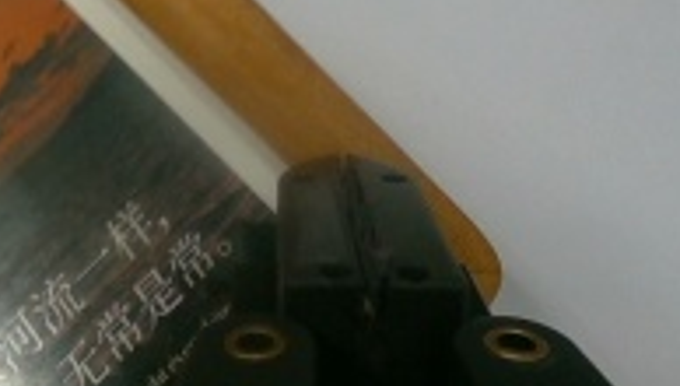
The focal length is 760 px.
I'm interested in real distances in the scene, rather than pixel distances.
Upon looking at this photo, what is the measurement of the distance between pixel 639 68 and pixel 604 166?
3.1 centimetres

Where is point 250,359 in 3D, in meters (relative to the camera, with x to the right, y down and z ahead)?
(-0.008, 0.015, 0.069)

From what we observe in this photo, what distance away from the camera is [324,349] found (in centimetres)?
7.8

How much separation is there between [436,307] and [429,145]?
96mm

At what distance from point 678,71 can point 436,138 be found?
62 mm

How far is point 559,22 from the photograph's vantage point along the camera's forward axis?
19.2 centimetres

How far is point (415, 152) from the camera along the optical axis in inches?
6.71

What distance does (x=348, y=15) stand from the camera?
18.8cm

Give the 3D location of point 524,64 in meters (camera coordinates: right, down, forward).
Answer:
(0.043, -0.030, 0.185)

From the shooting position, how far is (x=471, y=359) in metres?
0.071

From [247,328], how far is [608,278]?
10.7cm

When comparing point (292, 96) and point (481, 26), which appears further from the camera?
point (481, 26)

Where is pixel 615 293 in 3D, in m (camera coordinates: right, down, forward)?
(0.054, 0.020, 0.158)

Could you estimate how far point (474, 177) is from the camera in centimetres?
16.9

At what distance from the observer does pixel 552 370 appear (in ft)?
0.229

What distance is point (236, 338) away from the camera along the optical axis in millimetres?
72

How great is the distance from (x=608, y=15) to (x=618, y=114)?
30mm

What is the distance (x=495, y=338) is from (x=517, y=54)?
0.407ft

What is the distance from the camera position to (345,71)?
7.05 inches
